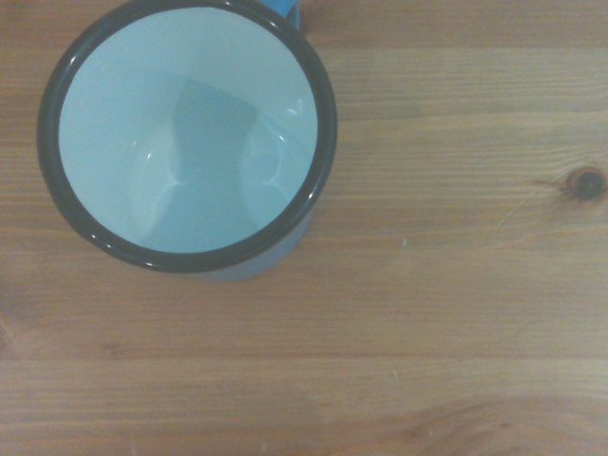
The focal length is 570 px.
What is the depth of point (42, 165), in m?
0.173
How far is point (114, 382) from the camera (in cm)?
23.7
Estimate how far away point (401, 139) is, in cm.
25.6
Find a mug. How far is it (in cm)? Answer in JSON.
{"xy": [188, 119], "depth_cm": 25.5}
